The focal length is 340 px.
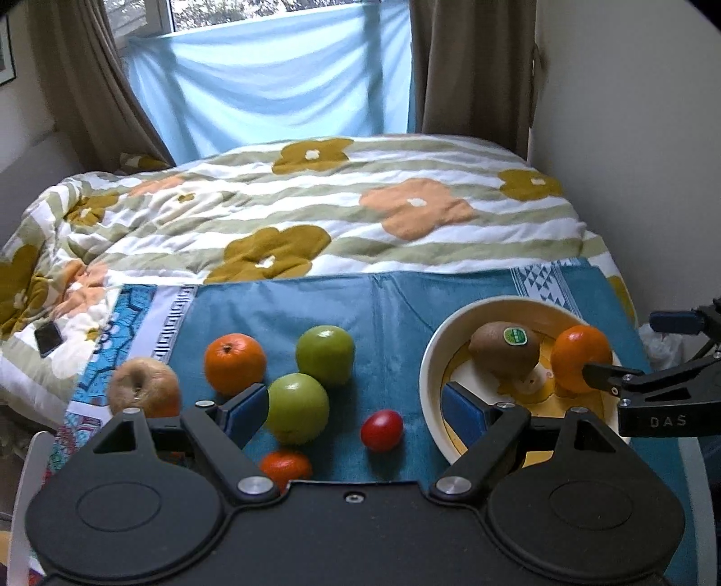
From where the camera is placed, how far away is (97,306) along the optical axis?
0.672 meters

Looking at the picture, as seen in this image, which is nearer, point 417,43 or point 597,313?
point 597,313

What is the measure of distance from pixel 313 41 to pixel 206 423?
1.538m

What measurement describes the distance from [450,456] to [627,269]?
93.9 cm

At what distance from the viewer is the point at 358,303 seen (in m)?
0.355

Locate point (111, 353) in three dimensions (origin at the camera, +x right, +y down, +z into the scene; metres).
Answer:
(-0.290, 0.049, 0.324)

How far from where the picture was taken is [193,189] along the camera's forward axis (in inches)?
37.83

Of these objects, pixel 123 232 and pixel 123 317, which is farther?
pixel 123 232

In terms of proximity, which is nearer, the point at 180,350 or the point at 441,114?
the point at 180,350

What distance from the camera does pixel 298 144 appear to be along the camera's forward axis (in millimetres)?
1110

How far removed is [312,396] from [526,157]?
1450mm

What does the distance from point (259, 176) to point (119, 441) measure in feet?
3.571

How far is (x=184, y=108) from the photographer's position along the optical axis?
3.981 feet

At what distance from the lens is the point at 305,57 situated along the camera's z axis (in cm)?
112.0

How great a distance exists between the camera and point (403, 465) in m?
0.237

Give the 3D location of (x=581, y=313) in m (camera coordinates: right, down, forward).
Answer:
(0.261, 0.000, 0.322)

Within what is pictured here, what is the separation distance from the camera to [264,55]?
1.094 meters

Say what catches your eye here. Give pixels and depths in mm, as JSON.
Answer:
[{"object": "loose green apple", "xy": [298, 407], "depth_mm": 234}]
